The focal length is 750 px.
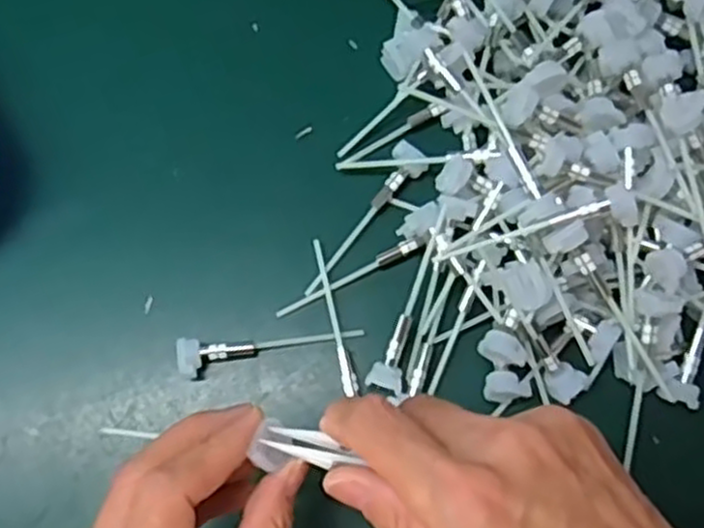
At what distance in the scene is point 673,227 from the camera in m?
0.326

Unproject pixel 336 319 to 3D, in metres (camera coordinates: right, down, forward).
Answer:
(-0.007, 0.026, 0.353)

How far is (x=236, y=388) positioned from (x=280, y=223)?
83mm

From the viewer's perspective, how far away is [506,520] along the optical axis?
213 millimetres

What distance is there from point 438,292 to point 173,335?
0.128 metres

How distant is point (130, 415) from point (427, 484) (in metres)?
0.179

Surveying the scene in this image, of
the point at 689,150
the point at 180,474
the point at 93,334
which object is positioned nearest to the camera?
the point at 180,474

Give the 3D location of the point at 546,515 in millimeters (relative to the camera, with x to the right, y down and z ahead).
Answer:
(56, 72, 216)

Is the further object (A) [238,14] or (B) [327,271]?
(A) [238,14]

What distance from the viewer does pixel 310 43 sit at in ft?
1.327

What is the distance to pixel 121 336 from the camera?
1.179 ft

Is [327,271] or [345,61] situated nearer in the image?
[327,271]

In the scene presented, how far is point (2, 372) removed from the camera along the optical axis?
35.2 cm

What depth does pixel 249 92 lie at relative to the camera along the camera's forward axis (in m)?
0.400

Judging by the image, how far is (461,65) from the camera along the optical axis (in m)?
0.345

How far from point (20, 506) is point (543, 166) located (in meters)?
0.280

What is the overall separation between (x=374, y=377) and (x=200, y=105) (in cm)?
17.4

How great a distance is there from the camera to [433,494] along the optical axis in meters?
0.219

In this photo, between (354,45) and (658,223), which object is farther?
(354,45)

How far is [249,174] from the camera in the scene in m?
0.383

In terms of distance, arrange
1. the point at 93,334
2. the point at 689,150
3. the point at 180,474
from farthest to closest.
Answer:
the point at 93,334 → the point at 689,150 → the point at 180,474

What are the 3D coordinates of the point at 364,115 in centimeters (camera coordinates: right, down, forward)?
(0.6, -7.6, 38.4)

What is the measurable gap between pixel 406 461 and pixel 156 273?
0.619 ft
